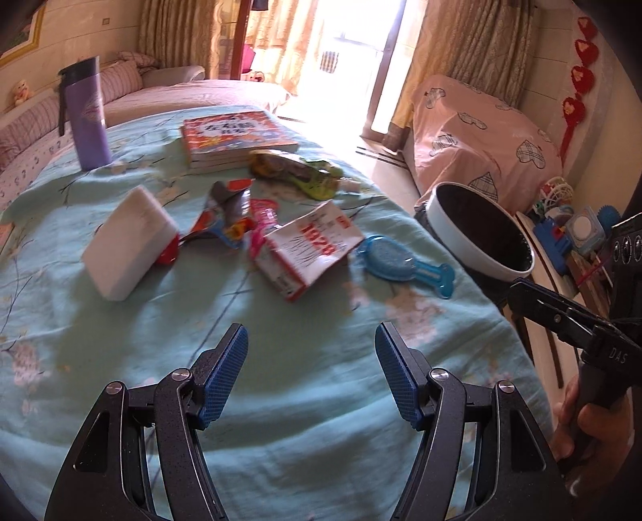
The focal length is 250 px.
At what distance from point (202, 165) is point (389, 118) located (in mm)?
2150

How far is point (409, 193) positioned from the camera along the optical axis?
1453mm

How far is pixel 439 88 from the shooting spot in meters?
1.223

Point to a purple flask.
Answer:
[86, 116]

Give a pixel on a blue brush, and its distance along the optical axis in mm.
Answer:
(401, 265), 217 mm

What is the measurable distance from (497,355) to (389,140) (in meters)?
2.107

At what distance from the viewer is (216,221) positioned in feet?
0.678

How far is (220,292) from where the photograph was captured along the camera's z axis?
0.185 metres

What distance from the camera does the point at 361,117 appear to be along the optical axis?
208.6 cm

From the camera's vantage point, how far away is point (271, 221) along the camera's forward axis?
0.238 metres

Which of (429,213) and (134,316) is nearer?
(134,316)

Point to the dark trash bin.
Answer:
(482, 233)

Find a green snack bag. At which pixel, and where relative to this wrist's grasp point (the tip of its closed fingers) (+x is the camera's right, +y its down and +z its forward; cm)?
(297,172), offset (-1.4, -14.6, 16.1)

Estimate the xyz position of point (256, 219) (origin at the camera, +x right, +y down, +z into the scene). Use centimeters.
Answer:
(-4.8, -4.0, 22.0)

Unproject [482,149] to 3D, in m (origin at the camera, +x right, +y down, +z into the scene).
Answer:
(0.935, -0.612, 0.985)

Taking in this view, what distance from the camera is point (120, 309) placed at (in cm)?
15.2

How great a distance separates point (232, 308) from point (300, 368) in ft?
0.219

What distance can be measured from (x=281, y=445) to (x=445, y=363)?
0.455ft

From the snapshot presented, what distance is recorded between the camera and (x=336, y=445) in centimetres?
11.9

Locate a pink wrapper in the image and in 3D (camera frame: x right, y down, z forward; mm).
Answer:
(261,219), at (-46, -43, 237)

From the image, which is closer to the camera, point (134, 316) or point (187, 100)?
point (134, 316)

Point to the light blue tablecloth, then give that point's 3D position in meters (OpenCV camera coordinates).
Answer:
(281, 401), at (-0.017, 0.086, 0.136)

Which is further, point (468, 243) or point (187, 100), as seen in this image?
point (187, 100)
